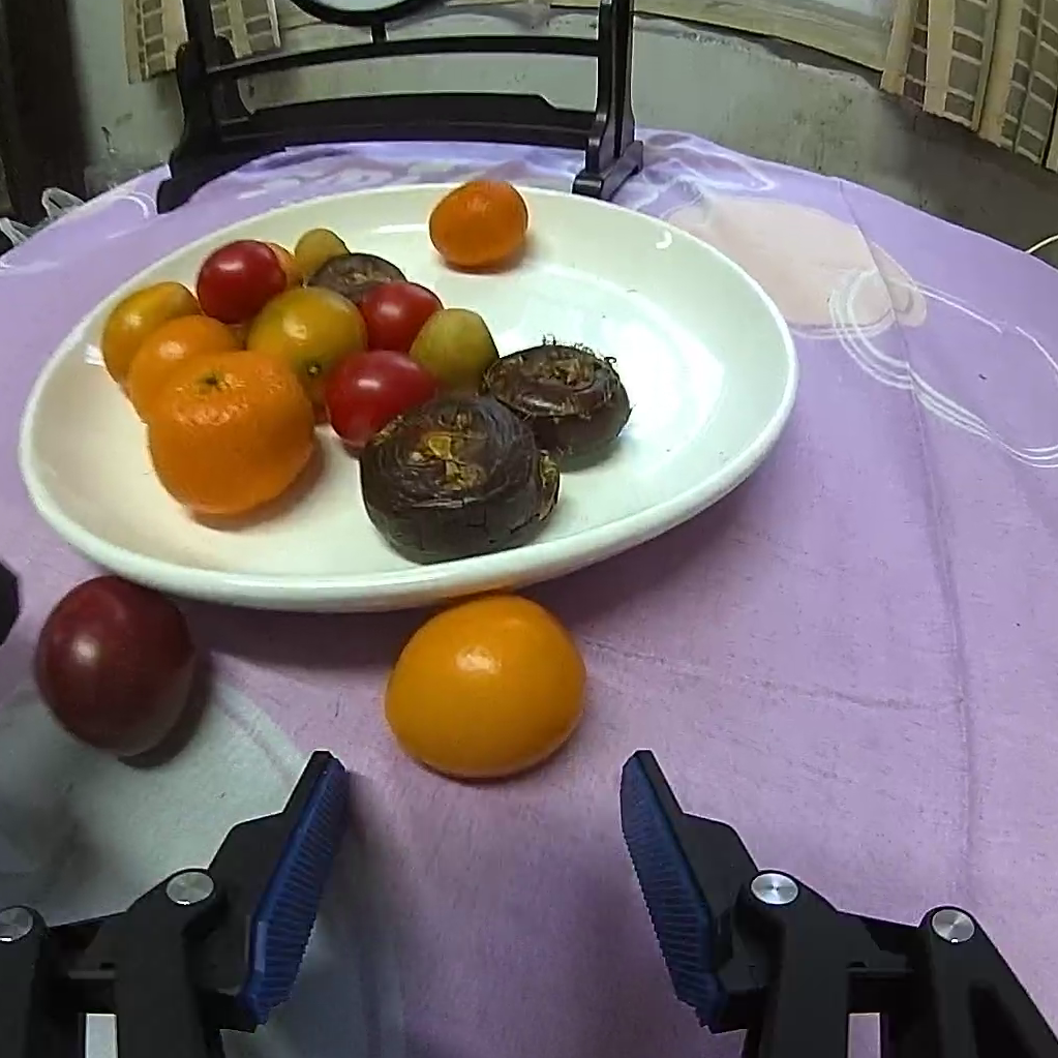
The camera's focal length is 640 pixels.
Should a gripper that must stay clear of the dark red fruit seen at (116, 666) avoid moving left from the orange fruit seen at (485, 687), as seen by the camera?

Yes.

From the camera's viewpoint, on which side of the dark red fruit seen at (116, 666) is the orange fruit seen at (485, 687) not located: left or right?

Left.

